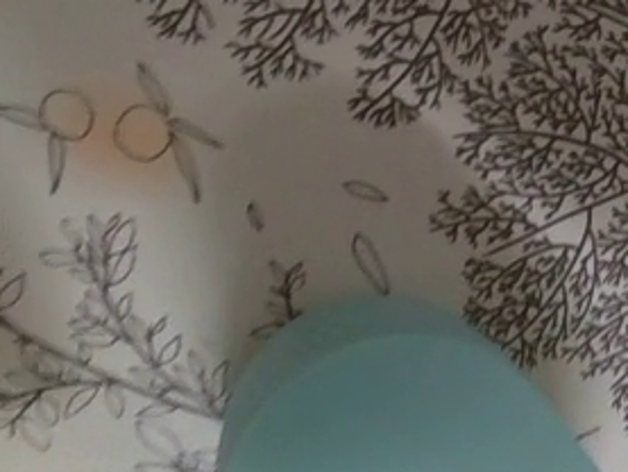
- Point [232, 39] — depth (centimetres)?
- around 10.9 cm
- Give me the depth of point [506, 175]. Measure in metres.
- around 0.116 m
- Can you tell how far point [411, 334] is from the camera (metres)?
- around 0.100 m
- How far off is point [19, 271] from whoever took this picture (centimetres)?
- around 11.2 cm
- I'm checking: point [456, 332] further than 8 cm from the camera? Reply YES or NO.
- YES
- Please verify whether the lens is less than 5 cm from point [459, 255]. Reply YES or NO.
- NO
